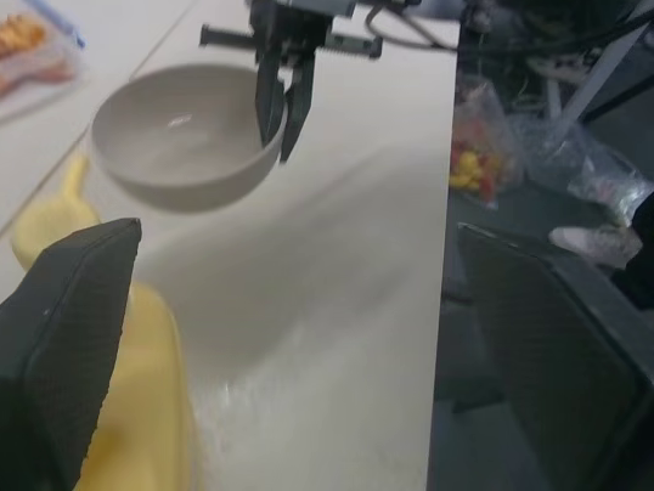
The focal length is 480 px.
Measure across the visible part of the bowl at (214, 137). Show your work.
Real span ≈ 11.5 cm
Edge pixels: (91, 137), (282, 137)
Span in the image = 282 - 91 = 191 px
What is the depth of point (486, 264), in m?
0.088
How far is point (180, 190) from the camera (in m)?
0.265
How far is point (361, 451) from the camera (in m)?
0.330
